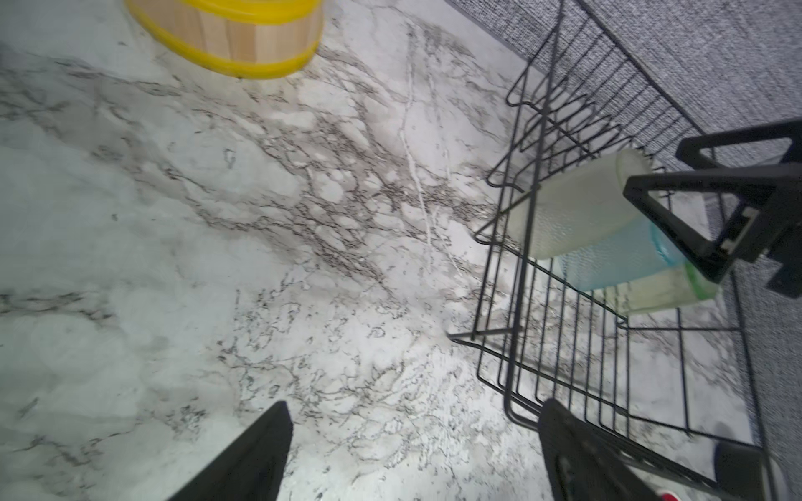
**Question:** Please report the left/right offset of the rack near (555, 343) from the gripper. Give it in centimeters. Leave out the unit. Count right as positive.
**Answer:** 18.0

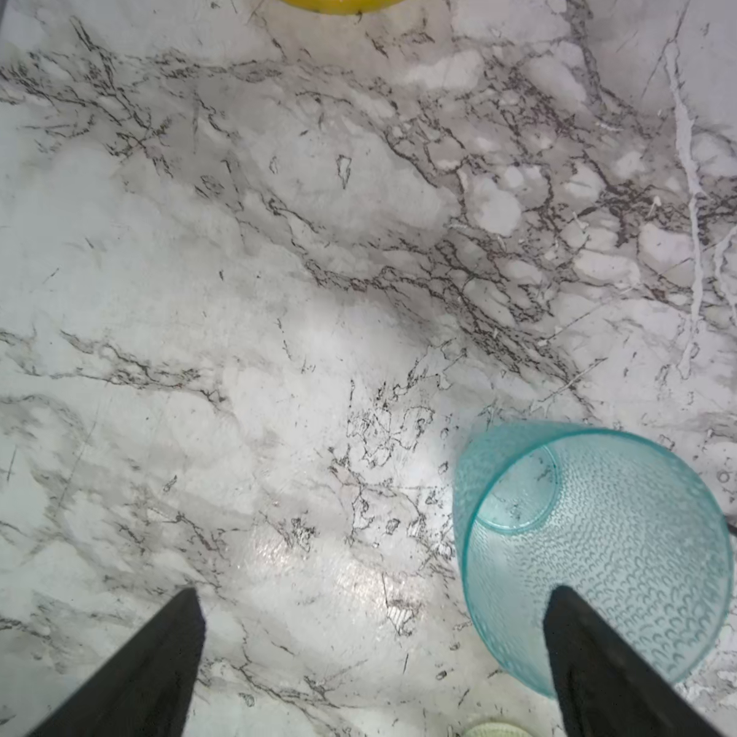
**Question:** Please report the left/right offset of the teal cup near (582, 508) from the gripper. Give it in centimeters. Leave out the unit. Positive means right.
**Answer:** 11.3

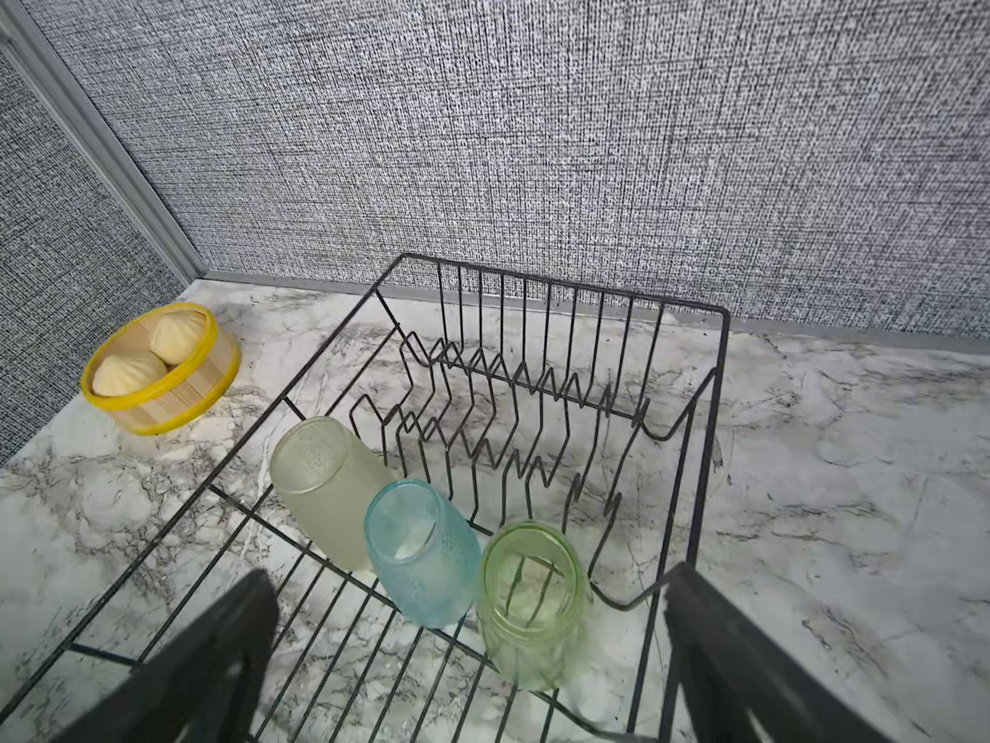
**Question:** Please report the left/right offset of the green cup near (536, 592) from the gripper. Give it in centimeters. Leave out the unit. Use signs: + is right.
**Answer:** 4.1

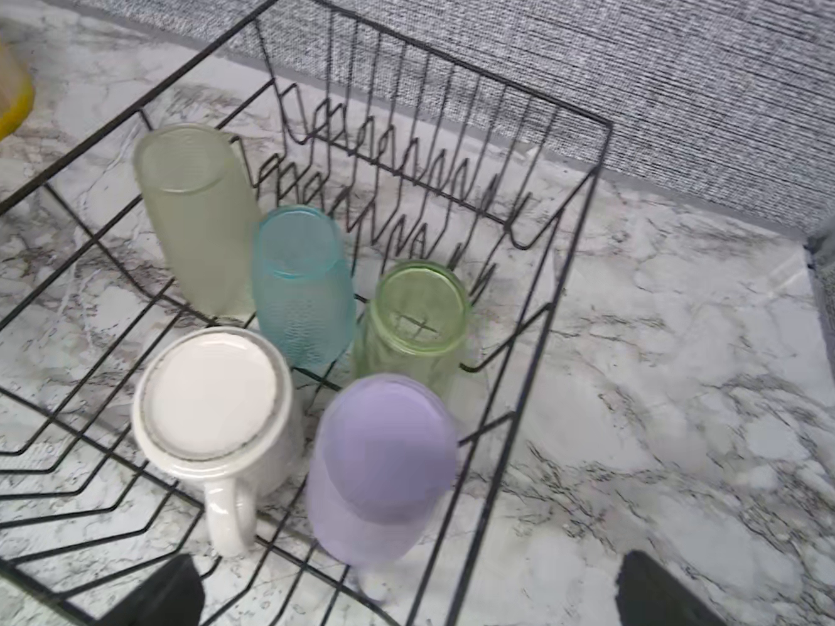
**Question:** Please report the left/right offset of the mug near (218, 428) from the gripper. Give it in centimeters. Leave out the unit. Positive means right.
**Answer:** -9.6

